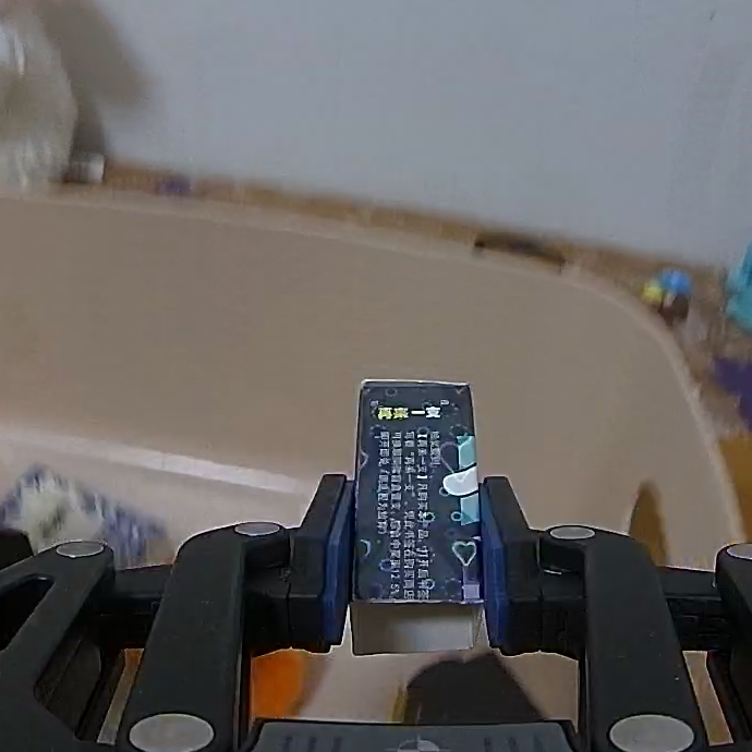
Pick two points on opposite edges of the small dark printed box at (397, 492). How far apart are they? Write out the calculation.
True size ≈ 2.0 cm
Endpoints: (354, 492), (477, 493)
Size in the image = √((477 - 354)² + (493 - 492)²) = 123 px
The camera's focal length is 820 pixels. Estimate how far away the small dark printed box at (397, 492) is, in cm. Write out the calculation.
Depth = focal length × true size / size in the image = 820 × 2.0 / 123 = 13.3 cm
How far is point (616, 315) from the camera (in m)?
0.264
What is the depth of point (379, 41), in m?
0.515
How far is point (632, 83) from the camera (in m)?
0.508
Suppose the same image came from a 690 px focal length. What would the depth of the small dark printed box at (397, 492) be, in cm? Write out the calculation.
Depth = focal length × true size / size in the image = 690 × 2.0 / 123 = 11.2 cm
